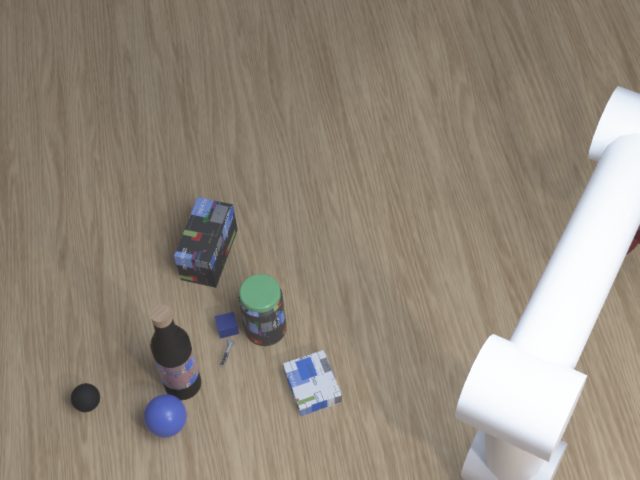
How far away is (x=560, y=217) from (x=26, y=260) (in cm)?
92.7

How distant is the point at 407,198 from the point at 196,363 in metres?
0.494

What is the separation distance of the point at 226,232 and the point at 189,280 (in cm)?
10.4

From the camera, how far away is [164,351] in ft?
5.559

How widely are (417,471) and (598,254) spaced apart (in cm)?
57.1

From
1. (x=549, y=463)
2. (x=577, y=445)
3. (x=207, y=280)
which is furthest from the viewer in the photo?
(x=207, y=280)

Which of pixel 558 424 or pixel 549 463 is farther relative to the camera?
pixel 549 463

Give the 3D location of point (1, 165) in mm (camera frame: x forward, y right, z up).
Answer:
(2092, -583, 136)

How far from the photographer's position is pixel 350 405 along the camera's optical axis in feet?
5.922

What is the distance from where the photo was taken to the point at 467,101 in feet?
6.988

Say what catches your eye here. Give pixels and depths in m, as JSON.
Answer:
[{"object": "block", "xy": [227, 324], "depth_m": 1.862}, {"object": "box", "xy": [312, 383], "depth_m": 1.796}]

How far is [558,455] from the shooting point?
148.5 centimetres

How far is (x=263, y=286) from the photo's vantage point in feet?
5.852

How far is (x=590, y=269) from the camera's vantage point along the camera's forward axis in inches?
51.12

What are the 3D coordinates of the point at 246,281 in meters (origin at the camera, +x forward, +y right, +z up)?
(1.790, -0.115, -0.065)

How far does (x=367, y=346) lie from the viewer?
6.104 feet

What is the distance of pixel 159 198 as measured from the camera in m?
2.038

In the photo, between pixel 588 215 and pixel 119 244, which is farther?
pixel 119 244
